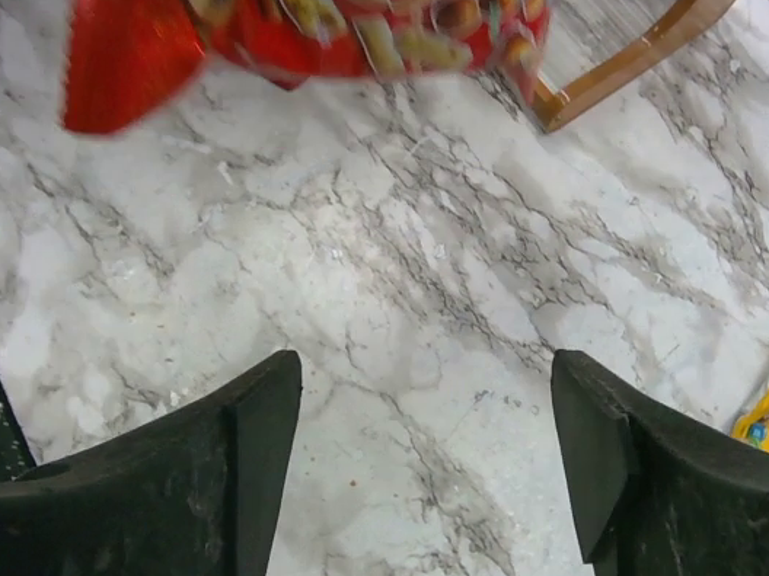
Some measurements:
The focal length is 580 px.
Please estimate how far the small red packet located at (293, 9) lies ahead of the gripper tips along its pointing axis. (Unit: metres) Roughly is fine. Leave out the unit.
0.04
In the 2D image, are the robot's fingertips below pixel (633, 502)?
no
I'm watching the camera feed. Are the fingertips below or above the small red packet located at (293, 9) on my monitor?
below
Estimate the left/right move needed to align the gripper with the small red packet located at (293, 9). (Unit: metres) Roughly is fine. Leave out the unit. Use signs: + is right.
-0.03
